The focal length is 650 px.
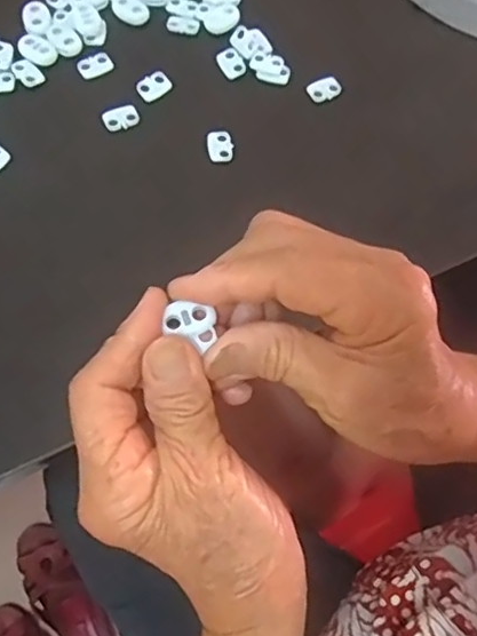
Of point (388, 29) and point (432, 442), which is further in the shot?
point (388, 29)

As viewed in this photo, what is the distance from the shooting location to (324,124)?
1.210 ft

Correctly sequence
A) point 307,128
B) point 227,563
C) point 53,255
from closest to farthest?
1. point 227,563
2. point 53,255
3. point 307,128

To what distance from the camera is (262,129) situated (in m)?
0.360

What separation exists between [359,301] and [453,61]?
0.241 meters

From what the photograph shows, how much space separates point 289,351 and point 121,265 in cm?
12.7

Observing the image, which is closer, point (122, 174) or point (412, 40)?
point (122, 174)

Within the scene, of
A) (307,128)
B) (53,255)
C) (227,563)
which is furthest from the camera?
(307,128)

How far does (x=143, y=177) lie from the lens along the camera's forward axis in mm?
347

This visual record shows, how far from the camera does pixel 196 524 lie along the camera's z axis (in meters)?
0.220

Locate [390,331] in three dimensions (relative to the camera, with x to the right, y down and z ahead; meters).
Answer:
(0.051, 0.005, 0.218)

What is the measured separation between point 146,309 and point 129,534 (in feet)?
0.262

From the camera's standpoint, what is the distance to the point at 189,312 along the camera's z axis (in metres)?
0.245

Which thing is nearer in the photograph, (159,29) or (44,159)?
(44,159)

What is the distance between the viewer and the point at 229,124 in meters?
0.358

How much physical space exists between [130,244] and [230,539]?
0.169 m

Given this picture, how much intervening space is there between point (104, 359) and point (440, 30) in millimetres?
304

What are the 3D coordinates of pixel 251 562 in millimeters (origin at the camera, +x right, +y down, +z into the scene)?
(4, 86, 224)

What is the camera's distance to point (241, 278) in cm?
23.2

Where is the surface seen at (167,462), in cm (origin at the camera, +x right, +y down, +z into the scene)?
(-2.5, 5.0, 22.2)

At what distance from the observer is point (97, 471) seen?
21.7cm

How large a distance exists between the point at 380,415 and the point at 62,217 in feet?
0.644

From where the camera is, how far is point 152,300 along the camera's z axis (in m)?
0.243
